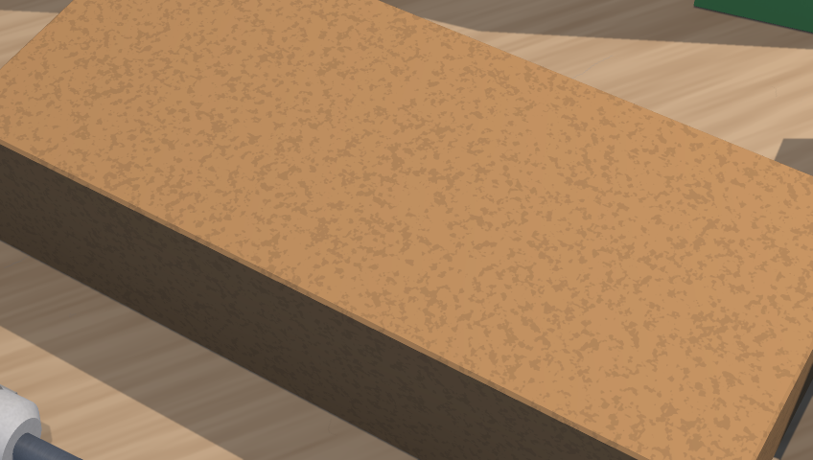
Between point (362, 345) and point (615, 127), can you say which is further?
point (615, 127)

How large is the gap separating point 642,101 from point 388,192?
114 mm

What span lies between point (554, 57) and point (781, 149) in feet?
0.235

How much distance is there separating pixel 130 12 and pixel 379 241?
0.100 m

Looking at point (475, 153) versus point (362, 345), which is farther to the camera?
point (475, 153)

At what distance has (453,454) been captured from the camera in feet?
1.095

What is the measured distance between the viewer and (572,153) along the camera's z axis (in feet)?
1.114

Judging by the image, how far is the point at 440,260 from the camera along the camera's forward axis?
0.321 meters

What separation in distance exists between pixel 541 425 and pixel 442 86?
0.094 meters

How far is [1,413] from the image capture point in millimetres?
332

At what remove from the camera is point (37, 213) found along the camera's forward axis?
1.192 feet

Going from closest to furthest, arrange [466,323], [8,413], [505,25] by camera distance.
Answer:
[466,323] < [8,413] < [505,25]

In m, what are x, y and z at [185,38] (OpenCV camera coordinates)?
(-0.056, -0.049, 0.366)

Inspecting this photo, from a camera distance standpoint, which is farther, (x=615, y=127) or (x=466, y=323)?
(x=615, y=127)

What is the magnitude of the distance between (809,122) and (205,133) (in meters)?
0.175

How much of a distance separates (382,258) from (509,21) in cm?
14.0

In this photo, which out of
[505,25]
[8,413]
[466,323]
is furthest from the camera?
[505,25]

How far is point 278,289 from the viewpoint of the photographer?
32.2cm

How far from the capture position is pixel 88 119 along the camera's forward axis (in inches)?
13.76

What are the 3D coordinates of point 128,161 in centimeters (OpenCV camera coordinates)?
(-6.6, -1.6, 34.1)

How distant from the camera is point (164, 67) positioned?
360 mm

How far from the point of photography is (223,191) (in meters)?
0.335

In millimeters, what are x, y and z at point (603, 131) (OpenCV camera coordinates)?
(47, -23, 343)
